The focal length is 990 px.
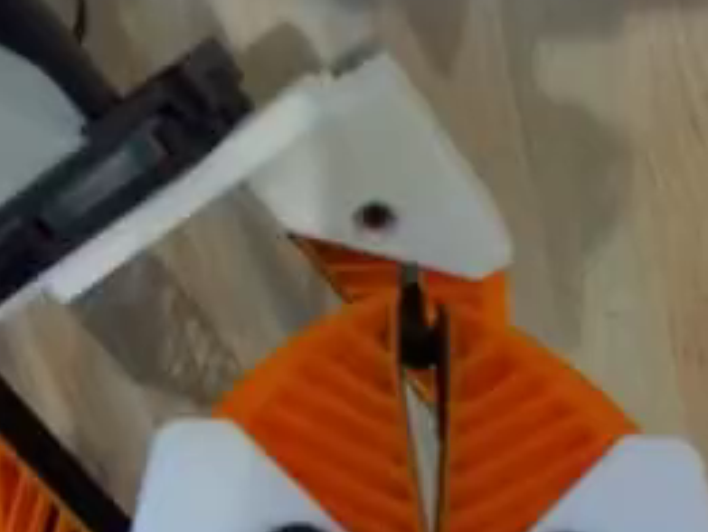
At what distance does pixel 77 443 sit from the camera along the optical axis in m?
0.445

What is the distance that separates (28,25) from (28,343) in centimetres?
23.8

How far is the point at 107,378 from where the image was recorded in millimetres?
436

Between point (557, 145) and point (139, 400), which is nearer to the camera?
point (557, 145)

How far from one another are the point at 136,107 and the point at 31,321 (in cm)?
25.0

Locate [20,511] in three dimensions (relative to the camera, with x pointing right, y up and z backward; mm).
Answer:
(-86, -64, -260)

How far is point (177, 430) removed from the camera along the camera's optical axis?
15.9cm

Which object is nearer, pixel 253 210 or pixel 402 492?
pixel 402 492

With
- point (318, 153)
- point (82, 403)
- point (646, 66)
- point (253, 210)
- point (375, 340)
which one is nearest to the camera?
point (375, 340)

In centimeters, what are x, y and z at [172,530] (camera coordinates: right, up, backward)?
(-2.6, -3.8, -14.2)

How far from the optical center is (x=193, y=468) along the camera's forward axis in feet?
0.498

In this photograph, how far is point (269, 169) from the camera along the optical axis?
8.49 inches

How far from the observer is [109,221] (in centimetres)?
21.0

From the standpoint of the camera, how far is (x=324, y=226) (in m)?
0.225

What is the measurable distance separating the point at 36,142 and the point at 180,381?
24.8 cm

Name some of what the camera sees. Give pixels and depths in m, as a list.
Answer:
- white holder [351,169]: 0.218 m
- thin black screw [419,327]: 0.182 m

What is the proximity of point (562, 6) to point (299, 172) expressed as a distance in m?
0.202

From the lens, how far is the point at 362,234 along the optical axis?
0.742ft
